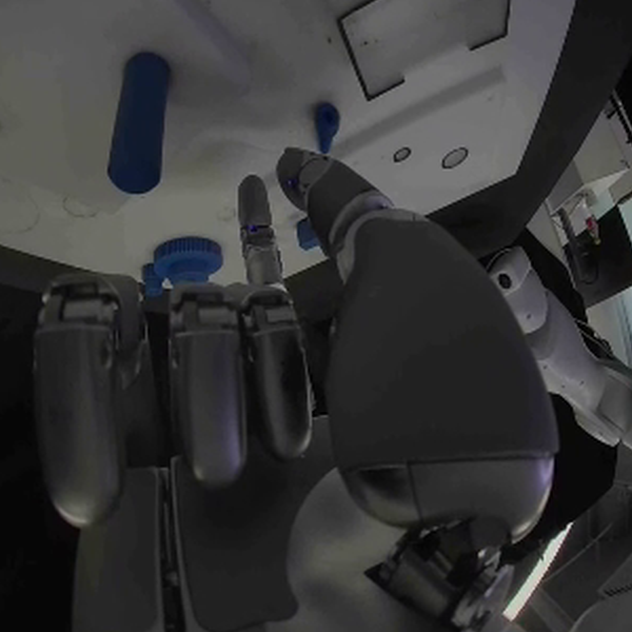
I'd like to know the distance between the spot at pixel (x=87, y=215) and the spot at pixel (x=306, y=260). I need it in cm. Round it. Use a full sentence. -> The real-world distance between the spot at pixel (x=87, y=215) and the spot at pixel (x=306, y=260) is approximately 22 cm.
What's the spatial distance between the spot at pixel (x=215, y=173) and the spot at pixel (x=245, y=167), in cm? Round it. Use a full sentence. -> The real-world distance between the spot at pixel (x=215, y=173) and the spot at pixel (x=245, y=167) is approximately 2 cm.
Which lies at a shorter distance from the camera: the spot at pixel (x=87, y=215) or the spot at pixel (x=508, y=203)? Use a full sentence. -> For the spot at pixel (x=87, y=215) versus the spot at pixel (x=508, y=203), closer to the camera is the spot at pixel (x=87, y=215).
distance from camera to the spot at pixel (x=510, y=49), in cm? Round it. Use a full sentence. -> The camera sees the spot at pixel (x=510, y=49) at a depth of 10 cm.
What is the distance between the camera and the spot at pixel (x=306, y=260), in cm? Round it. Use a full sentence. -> The estimated depth of the spot at pixel (x=306, y=260) from the camera is 32 cm.
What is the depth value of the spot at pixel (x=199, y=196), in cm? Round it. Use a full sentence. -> In this image, the depth of the spot at pixel (x=199, y=196) is roughly 17 cm.
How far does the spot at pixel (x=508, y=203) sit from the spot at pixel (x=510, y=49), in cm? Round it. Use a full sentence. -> The spot at pixel (x=510, y=49) and the spot at pixel (x=508, y=203) sit about 27 cm from each other.
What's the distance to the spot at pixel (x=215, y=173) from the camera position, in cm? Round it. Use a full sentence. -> The range from the camera to the spot at pixel (x=215, y=173) is 15 cm.
